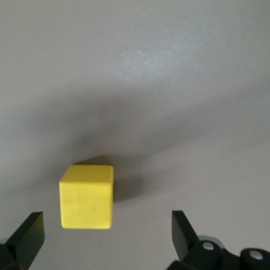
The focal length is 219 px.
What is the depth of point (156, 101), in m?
0.235
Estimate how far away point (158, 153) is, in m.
0.248
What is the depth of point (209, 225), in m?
0.267
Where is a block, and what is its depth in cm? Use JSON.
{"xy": [86, 197], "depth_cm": 20.8}
